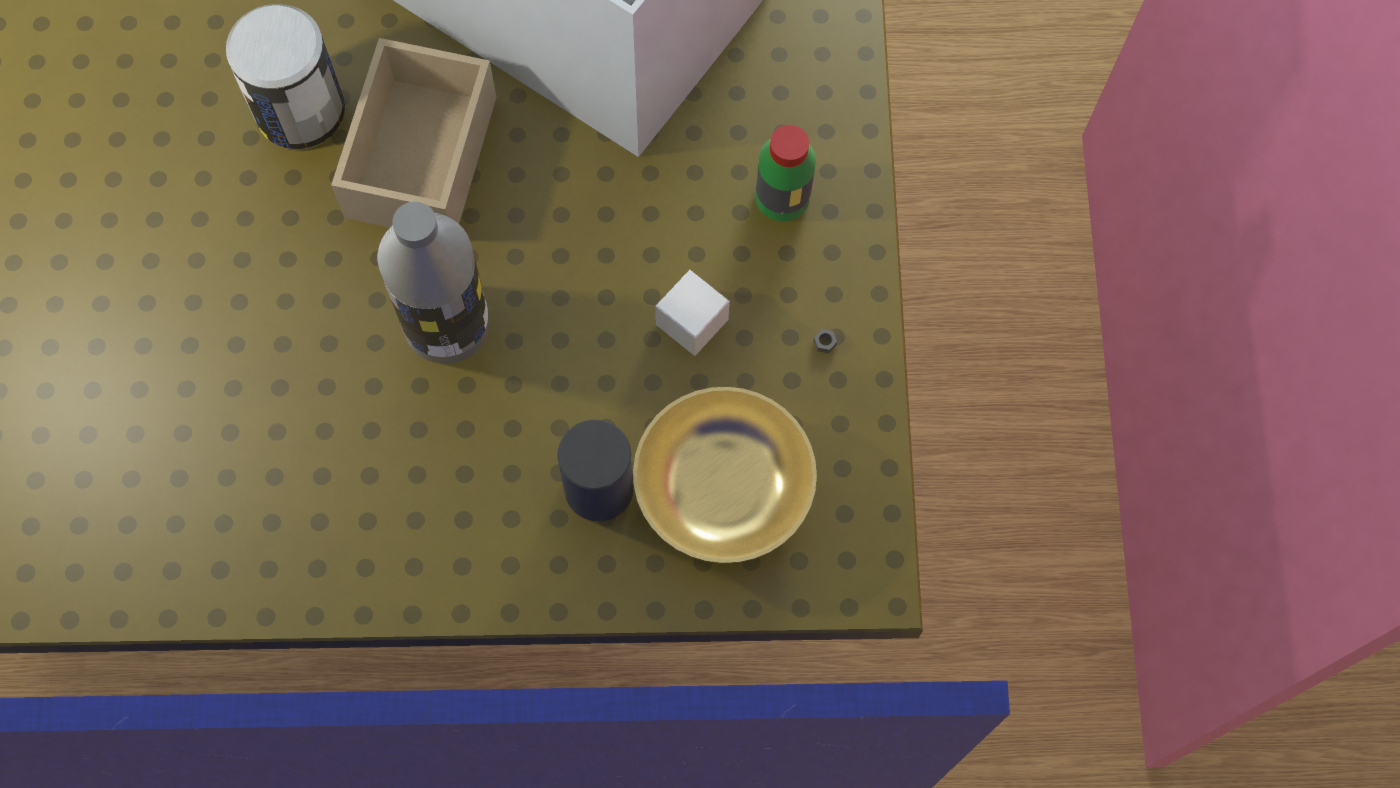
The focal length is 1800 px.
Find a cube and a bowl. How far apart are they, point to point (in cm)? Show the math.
Cube: at (692, 312), depth ~ 139.2 cm
Bowl: at (724, 474), depth ~ 138.7 cm
Gap in the image plane ~ 12.7 cm
Depth gap = 139.2 - 138.7 = 0.5 cm
Total distance = sqrt(gap in the image plane**2 + depth gap**2) = sqrt(12.7**2 + 0.5**2) = 12.7 cm
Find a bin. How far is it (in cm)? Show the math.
Pixel: (414, 133)
Opposite edges: (352, 120), (478, 157)
Span in the image = sqrt((478 - 352)**2 + (157 - 120)**2) = 131 px
Physical span ~ 10.3 cm
Distance = focal length * physical span / span in the image = 1800 * 10.3 / 131 = 141.5 cm
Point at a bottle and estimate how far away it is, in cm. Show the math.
Pixel: (785, 174)
Opposite edges: (758, 169), (813, 177)
Span in the image = sqrt((813 - 758)**2 + (177 - 169)**2) = 56 px
Physical span ~ 4.4 cm
Distance = focal length * physical span / span in the image = 1800 * 4.4 / 56 = 141.4 cm
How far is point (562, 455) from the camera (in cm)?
130.3
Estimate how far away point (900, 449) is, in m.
1.40
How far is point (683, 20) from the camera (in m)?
1.38
